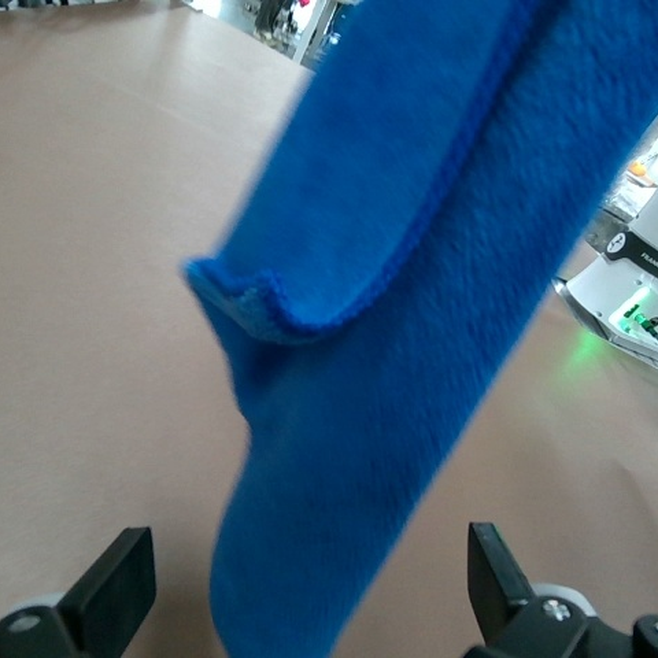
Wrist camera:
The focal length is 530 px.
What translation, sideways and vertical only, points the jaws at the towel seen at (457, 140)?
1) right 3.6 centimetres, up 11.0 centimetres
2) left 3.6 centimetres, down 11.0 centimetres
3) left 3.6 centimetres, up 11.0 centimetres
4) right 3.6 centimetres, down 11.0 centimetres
1)

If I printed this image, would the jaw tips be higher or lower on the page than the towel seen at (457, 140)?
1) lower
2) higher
1)

